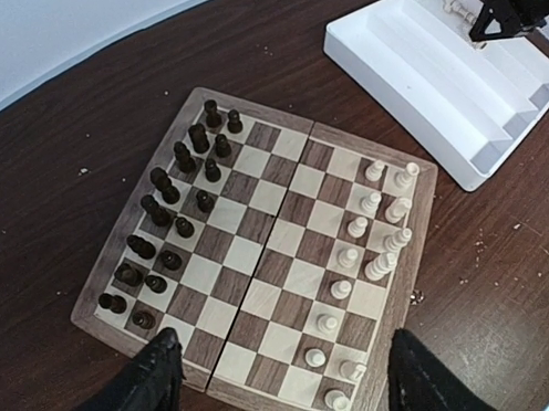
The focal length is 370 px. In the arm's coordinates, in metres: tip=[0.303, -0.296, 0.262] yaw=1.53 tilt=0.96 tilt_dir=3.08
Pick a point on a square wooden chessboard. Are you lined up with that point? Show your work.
Square wooden chessboard: at (246, 297)
Where the gripper would land if lowered straight down: (276, 354)
Offset right in the picture: about -0.027 m
Offset up in the picture: about 0.050 m
Picture right, in the arm's axes = (cos(yaw), sin(yaw)) = (cos(1.53), sin(1.53)) = (0.041, 0.999)
Picture up, in the arm's axes = (-sin(yaw), cos(yaw)) = (-0.999, 0.041)
Move = offset right * picture right + offset up * picture up = -0.027 * (0.041, 0.999) + 0.050 * (-0.999, 0.041) = (-0.051, -0.025) m
Target = tip + move = (0.303, -0.296) + (-0.051, -0.025) = (0.252, -0.321) m
Distance to move = sqrt((-0.051)^2 + (-0.025)^2) = 0.057 m
Lined up (within 0.02 m)? 0.057 >= 0.02, so no
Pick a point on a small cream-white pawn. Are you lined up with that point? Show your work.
Small cream-white pawn: at (401, 206)
Where the gripper would land if lowered straight down: (276, 354)
Offset right in the picture: about 0.109 m
Offset up in the picture: about 0.125 m
Picture right, in the arm's axes = (cos(yaw), sin(yaw)) = (cos(1.53), sin(1.53)) = (0.041, 0.999)
Picture up, in the arm's axes = (-sin(yaw), cos(yaw)) = (-0.999, 0.041)
Move = offset right * picture right + offset up * picture up = 0.109 * (0.041, 0.999) + 0.125 * (-0.999, 0.041) = (-0.120, 0.114) m
Target = tip + move = (0.303, -0.296) + (-0.120, 0.114) = (0.183, -0.182) m
Distance to move = sqrt((-0.120)^2 + 0.114^2) = 0.166 m
Lined up (within 0.02 m)? 0.166 >= 0.02, so no
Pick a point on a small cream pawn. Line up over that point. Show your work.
Small cream pawn: at (374, 172)
Where the gripper would land if lowered straight down: (276, 354)
Offset right in the picture: about 0.094 m
Offset up in the picture: about 0.169 m
Picture right, in the arm's axes = (cos(yaw), sin(yaw)) = (cos(1.53), sin(1.53)) = (0.041, 0.999)
Picture up, in the arm's axes = (-sin(yaw), cos(yaw)) = (-0.999, 0.041)
Move = offset right * picture right + offset up * picture up = 0.094 * (0.041, 0.999) + 0.169 * (-0.999, 0.041) = (-0.165, 0.101) m
Target = tip + move = (0.303, -0.296) + (-0.165, 0.101) = (0.138, -0.195) m
Distance to move = sqrt((-0.165)^2 + 0.101^2) = 0.193 m
Already lined up (within 0.02 m)? 0.193 >= 0.02, so no
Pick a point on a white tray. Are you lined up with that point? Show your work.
White tray: at (469, 102)
Where the gripper would land if lowered straight down: (276, 354)
Offset right in the picture: about 0.247 m
Offset up in the picture: about 0.287 m
Picture right, in the arm's axes = (cos(yaw), sin(yaw)) = (cos(1.53), sin(1.53)) = (0.041, 0.999)
Picture up, in the arm's axes = (-sin(yaw), cos(yaw)) = (-0.999, 0.041)
Move = offset right * picture right + offset up * picture up = 0.247 * (0.041, 0.999) + 0.287 * (-0.999, 0.041) = (-0.277, 0.259) m
Target = tip + move = (0.303, -0.296) + (-0.277, 0.259) = (0.026, -0.037) m
Distance to move = sqrt((-0.277)^2 + 0.259^2) = 0.379 m
Lined up (within 0.02 m)? 0.379 >= 0.02, so no
